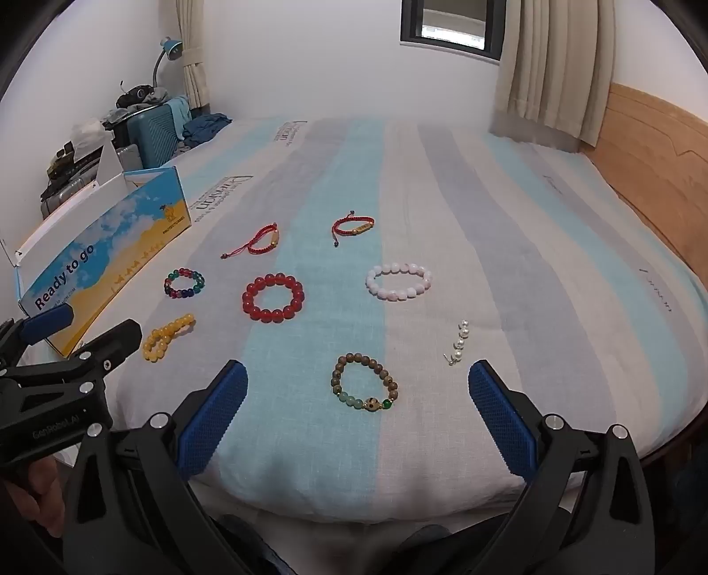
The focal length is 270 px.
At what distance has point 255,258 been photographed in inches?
14.29

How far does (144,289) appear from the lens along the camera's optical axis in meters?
0.31

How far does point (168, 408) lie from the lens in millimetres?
202

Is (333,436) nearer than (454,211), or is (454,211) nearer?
(333,436)

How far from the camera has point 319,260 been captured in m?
0.36

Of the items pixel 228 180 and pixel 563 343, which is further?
pixel 228 180

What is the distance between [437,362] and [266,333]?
0.18 meters

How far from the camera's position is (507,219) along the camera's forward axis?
506mm

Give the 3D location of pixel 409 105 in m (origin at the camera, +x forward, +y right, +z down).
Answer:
(1.053, 0.228, -0.856)

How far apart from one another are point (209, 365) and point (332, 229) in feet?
0.90

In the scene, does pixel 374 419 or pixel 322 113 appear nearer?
pixel 374 419

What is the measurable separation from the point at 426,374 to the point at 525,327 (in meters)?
0.15

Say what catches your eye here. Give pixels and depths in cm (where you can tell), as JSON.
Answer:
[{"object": "striped bedsheet", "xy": [509, 248], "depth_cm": 41.9}, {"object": "wooden bead bracelet", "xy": [364, 383]}]

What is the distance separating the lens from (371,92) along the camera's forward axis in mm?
1021

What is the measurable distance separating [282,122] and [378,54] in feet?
1.78

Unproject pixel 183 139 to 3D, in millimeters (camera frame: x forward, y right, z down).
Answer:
(936, -835, -700)

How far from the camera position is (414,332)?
0.944 feet

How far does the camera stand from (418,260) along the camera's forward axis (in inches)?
14.76
